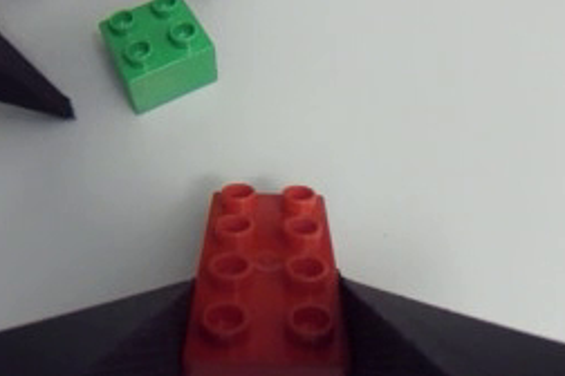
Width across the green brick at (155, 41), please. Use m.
Just about 0.03 m.
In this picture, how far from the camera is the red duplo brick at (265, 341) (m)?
Around 0.09 m.
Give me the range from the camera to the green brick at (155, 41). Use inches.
Somewhere near 7 in.
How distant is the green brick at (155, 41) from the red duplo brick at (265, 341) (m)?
About 0.11 m apart.
